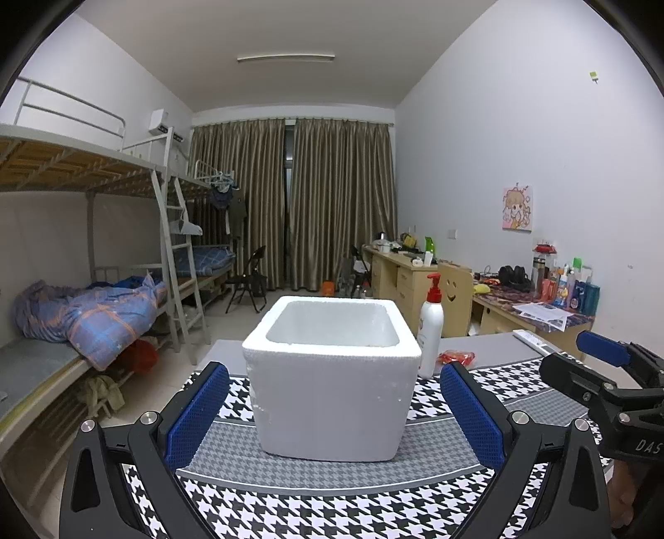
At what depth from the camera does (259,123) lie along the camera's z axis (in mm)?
3318

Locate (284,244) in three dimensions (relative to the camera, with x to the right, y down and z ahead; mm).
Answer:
(-782, -698, 3899)

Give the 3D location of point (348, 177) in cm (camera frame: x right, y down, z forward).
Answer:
(22.4, -171.9, 367.9)

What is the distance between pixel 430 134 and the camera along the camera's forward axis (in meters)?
2.47

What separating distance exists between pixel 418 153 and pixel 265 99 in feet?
8.34

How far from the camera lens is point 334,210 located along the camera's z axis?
378.9 cm

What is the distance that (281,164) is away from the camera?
353.7cm

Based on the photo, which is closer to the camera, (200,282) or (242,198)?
(200,282)

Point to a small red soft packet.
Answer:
(457, 358)

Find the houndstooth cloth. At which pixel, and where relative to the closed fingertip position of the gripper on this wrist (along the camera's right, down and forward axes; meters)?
(332, 506), offset (-0.002, 0.198, 0.069)

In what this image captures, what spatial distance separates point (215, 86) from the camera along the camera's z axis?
2503mm

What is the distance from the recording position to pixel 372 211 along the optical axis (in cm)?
384.7

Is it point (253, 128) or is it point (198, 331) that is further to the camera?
point (253, 128)

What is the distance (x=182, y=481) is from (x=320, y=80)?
400.2 cm

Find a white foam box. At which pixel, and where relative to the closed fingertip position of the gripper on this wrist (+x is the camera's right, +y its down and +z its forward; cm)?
[332,386], offset (-0.1, 5.9, 10.3)

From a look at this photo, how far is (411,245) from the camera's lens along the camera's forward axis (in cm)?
307.6

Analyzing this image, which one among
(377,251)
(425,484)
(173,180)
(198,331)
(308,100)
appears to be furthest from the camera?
(308,100)

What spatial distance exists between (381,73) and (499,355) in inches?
139.89

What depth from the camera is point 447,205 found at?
2.32 metres

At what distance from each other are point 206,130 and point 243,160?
946 mm
